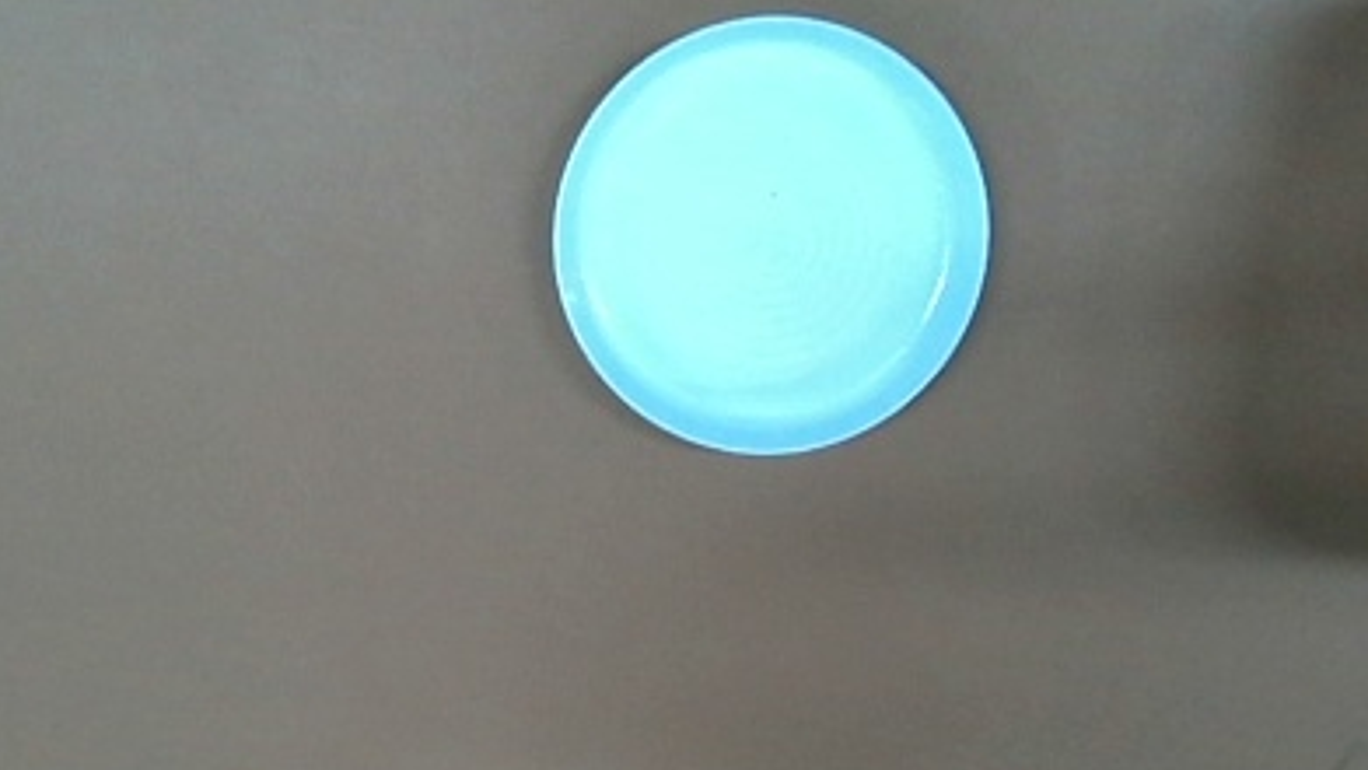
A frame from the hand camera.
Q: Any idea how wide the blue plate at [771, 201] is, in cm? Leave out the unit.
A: 18.6
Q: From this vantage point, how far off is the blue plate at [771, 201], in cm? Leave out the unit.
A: 59.0
